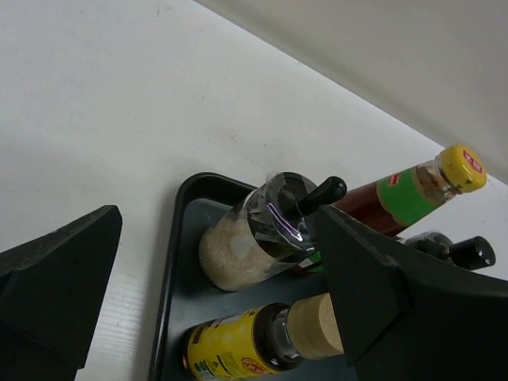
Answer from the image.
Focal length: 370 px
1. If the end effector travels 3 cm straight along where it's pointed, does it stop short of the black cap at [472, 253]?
Yep
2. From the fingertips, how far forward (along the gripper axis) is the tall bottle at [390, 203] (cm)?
Approx. 7.3 cm
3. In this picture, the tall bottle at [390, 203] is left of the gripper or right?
Right
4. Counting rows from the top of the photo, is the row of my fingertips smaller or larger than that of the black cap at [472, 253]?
Smaller
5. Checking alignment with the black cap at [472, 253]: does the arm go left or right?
Right
